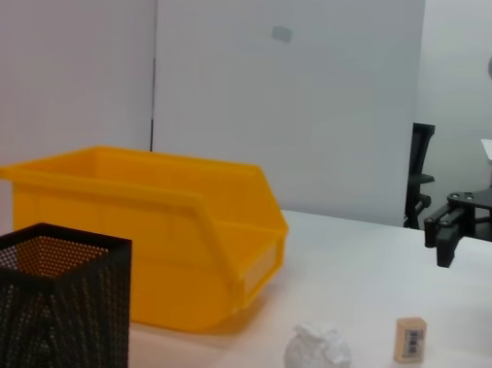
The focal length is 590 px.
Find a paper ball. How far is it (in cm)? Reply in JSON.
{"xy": [316, 350], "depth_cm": 41.5}
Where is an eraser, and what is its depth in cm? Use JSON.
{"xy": [410, 340], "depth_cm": 45.2}
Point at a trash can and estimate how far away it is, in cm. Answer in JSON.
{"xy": [147, 233], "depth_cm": 46.9}
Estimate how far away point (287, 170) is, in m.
0.882
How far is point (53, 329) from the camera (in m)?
0.315
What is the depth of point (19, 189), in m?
0.488
